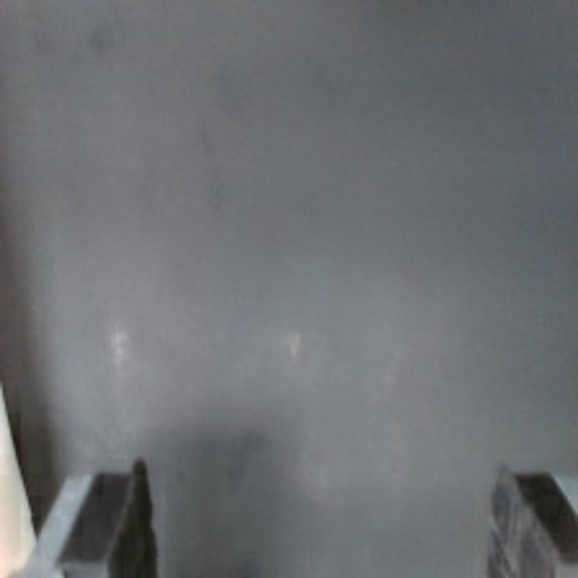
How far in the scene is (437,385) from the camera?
0.156 metres

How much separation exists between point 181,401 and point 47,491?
70 millimetres

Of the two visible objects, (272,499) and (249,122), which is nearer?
(249,122)

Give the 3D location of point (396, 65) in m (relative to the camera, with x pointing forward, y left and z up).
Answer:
(0.127, -0.032, 0.038)

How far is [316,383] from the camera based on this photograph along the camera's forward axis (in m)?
0.159

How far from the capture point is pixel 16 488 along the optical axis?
17.4 centimetres

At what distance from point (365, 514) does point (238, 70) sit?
0.115 m

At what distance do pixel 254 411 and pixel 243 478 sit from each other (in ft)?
0.067

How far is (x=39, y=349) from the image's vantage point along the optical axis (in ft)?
0.526

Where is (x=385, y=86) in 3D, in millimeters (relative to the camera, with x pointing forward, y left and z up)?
(128, -29, 35)

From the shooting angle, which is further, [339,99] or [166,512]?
[166,512]

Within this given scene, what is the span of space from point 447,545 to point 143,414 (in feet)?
0.435

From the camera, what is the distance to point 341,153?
0.135 meters

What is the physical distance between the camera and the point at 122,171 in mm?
139

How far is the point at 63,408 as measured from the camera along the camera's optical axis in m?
0.168

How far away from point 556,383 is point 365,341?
7.2 cm

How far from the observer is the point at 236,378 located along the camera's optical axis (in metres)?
0.160

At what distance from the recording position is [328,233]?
14.2 centimetres

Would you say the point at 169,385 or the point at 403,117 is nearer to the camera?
the point at 403,117

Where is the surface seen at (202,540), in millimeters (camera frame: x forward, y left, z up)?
(183, 41, -65)

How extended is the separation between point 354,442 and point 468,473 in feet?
0.154
